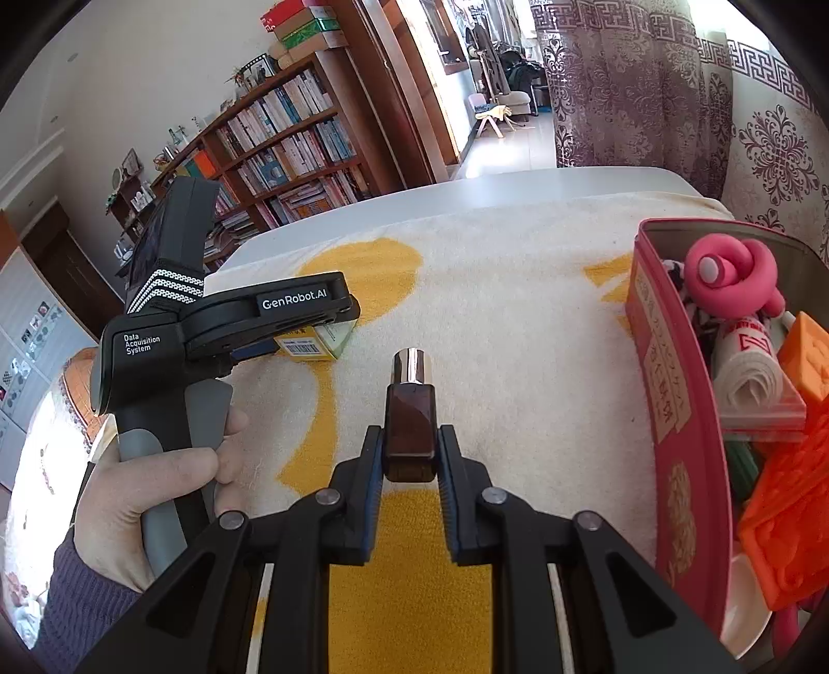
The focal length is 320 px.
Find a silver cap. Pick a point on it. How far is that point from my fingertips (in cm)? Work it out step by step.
Where the fingertips would meet: pixel (410, 441), depth ≈ 12.9 cm
Silver cap: pixel (412, 367), depth ≈ 13.5 cm
Ahead = object depth - fingertip depth = 13.5 - 12.9 = 0.6 cm
Right of the fingertips ≈ 0.1 cm
Down from the fingertips ≈ -3.1 cm
Total distance = √(ahead² + right² + down²) = √(0.6² + 0.1² + (-3.1)²) = 3.2 cm
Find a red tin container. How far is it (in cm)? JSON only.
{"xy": [673, 415], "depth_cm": 9.4}
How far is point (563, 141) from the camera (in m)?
0.407
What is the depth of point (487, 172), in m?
2.031
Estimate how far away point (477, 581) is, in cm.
10.7
